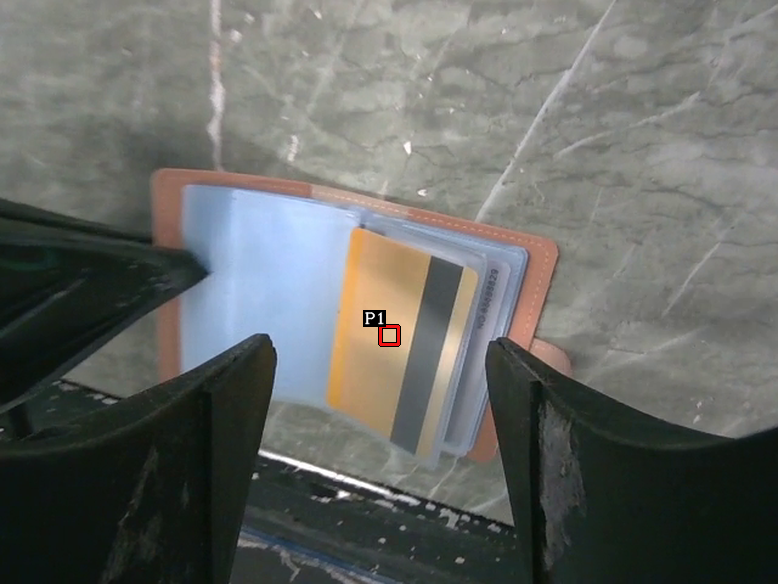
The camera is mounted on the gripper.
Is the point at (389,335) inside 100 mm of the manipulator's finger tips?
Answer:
Yes.
